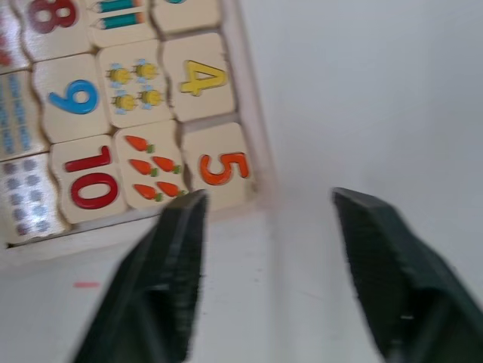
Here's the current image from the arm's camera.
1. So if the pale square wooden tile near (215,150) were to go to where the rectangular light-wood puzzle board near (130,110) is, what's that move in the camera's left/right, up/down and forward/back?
Left by 3.6 cm, then up by 1.7 cm, then back by 0.4 cm.
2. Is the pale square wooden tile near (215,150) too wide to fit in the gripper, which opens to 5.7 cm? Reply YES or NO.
NO.
